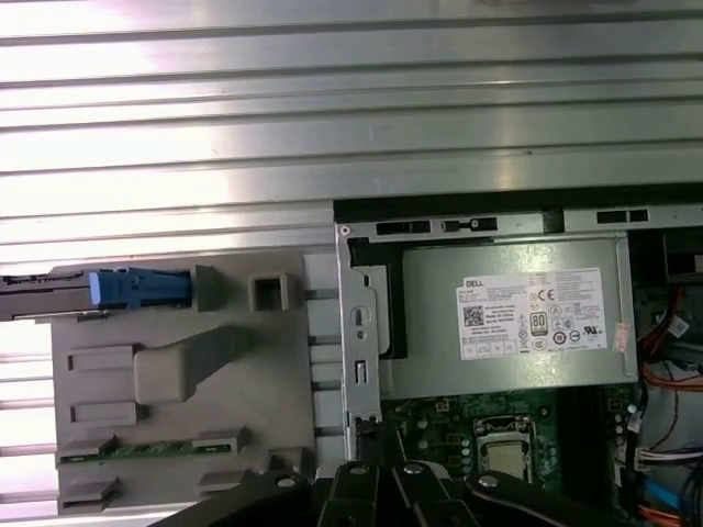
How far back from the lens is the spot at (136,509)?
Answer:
14.5 in, roughly.
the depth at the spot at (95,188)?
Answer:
The depth is 14.9 in.
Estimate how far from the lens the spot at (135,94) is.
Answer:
Close to 15.0 in.
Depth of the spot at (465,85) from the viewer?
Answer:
Close to 15.4 in.
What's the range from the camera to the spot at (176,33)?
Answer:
The camera is 15.1 in from the spot at (176,33).
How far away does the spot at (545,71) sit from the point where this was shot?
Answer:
Approximately 15.5 in.
